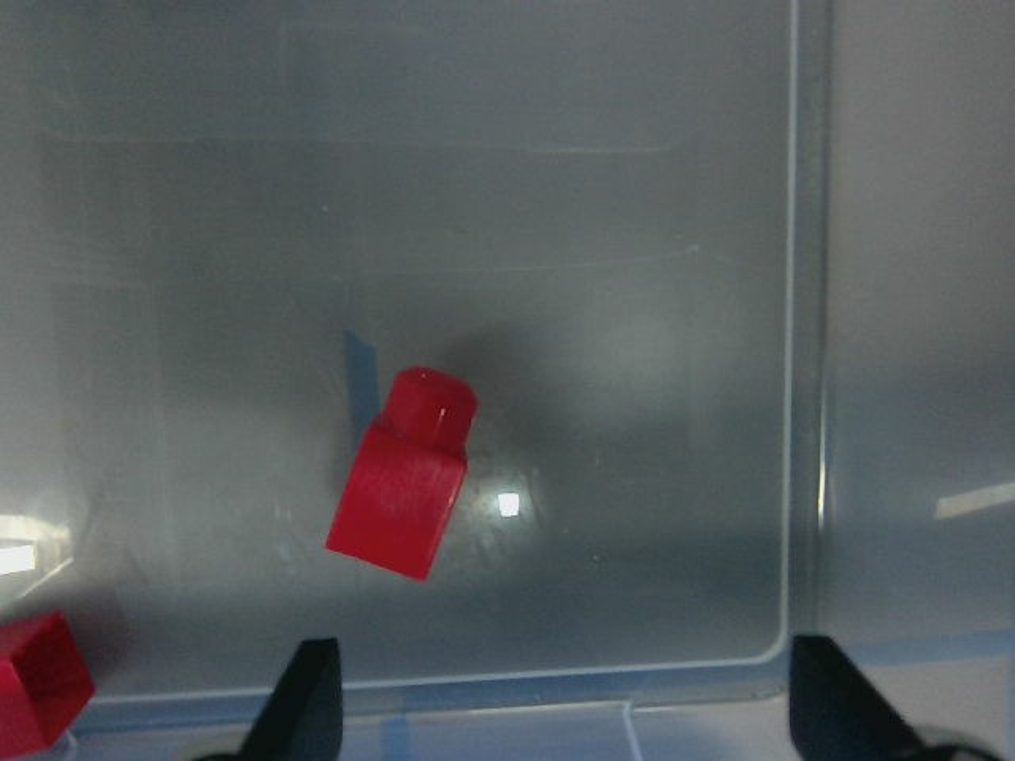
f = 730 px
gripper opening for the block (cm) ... 3.1
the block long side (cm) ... 6.0
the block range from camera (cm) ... 20.8
